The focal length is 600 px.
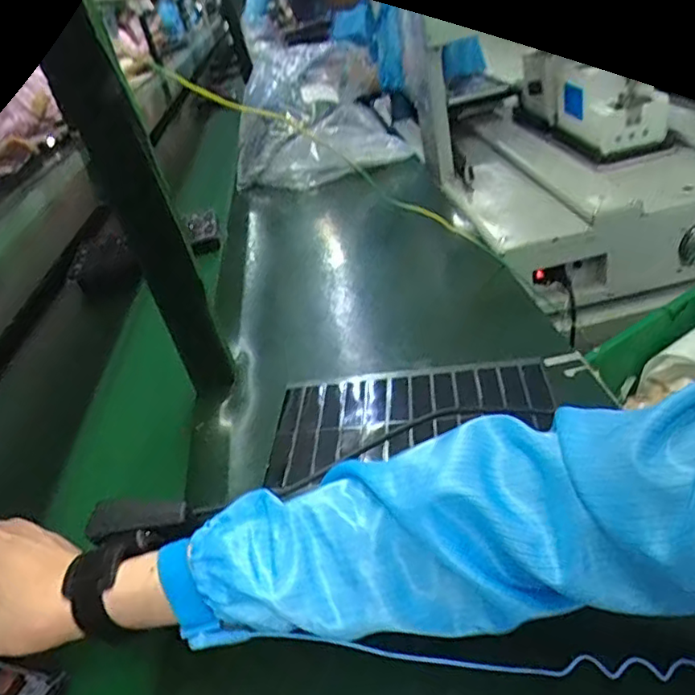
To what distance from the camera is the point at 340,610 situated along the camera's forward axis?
325 millimetres

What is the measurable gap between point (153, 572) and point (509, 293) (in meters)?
0.703

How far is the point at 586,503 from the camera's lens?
277 millimetres

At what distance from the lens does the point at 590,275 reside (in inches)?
38.05

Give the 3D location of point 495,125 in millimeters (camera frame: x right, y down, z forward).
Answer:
(292, -436, 1181)

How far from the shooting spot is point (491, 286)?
927 mm

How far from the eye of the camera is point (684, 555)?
0.253m

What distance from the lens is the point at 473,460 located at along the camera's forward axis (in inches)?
13.02

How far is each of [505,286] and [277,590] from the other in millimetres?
682

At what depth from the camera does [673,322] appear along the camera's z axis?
91.2 cm

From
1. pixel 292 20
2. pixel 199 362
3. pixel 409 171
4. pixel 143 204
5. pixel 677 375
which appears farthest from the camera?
pixel 292 20

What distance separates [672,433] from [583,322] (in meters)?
0.772

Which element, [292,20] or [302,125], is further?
[292,20]

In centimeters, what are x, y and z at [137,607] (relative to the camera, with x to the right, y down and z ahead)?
(-12.3, 15.3, 35.2)

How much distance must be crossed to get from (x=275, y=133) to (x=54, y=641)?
90.4 cm

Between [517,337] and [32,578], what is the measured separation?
2.770ft

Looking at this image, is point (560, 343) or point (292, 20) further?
point (292, 20)

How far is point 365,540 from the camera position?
32.9cm

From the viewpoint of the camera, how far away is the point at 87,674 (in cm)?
39.5

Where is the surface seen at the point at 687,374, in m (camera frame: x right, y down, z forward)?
(0.493, 0.039, 0.870)

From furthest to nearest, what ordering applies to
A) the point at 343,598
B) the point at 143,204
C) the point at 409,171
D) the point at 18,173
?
the point at 18,173 > the point at 409,171 > the point at 143,204 > the point at 343,598

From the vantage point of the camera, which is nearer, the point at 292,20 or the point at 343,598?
the point at 343,598

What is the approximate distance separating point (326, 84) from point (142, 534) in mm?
940
